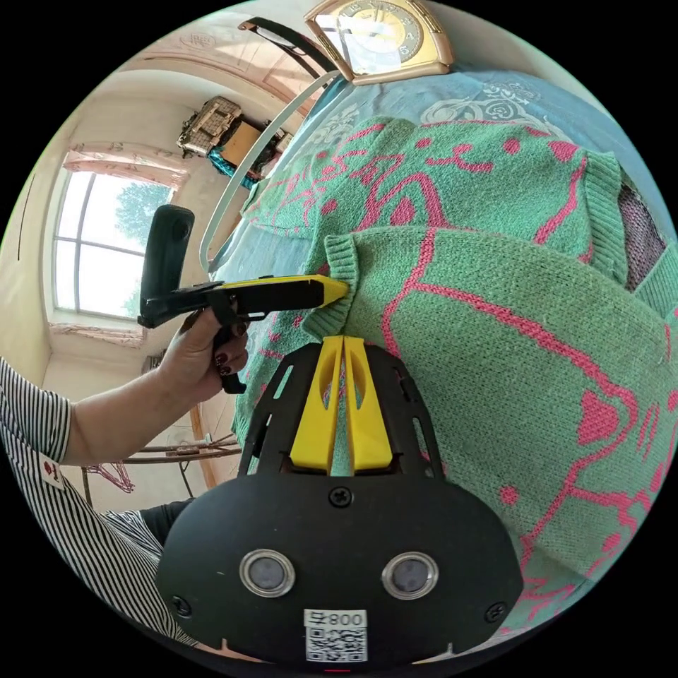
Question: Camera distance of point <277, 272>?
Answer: approximately 337 mm

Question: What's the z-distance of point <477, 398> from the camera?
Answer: approximately 112 mm

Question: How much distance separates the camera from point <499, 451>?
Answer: approximately 97 mm

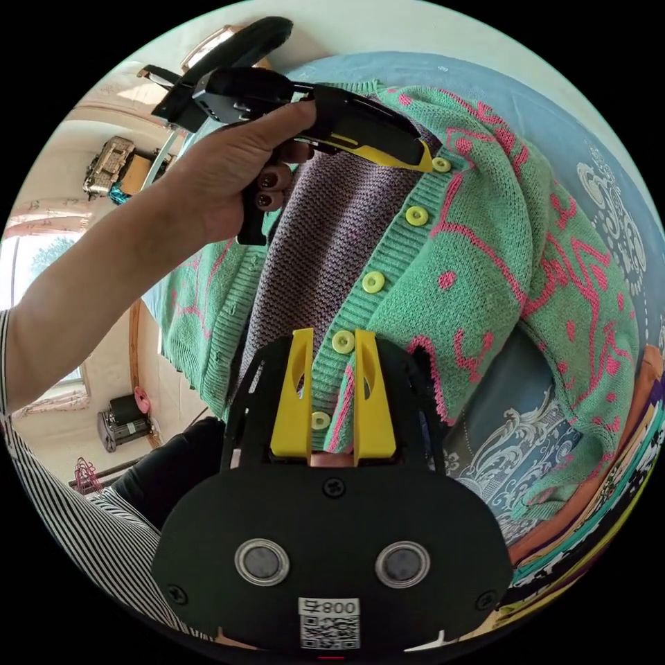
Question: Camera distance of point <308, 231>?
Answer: approximately 206 mm

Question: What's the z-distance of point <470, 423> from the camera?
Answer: approximately 178 mm

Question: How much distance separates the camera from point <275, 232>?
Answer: approximately 234 mm

